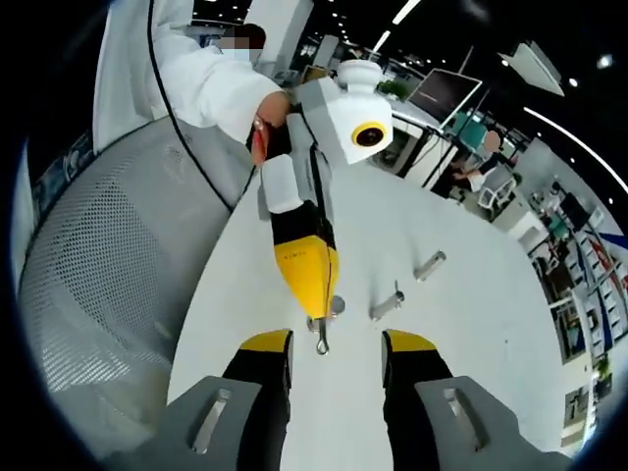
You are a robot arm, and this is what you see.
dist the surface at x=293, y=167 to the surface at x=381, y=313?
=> Roughly 20.8 centimetres.
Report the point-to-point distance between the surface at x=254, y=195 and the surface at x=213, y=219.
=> Roughly 8.9 centimetres.
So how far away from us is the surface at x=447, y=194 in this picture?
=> Roughly 205.1 centimetres.
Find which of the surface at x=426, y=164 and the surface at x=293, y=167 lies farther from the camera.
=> The surface at x=426, y=164.
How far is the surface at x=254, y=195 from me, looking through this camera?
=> Roughly 34.0 centimetres.
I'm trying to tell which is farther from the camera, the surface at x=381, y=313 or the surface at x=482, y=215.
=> The surface at x=482, y=215.
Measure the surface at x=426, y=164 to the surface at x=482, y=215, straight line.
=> Roughly 171.5 centimetres.
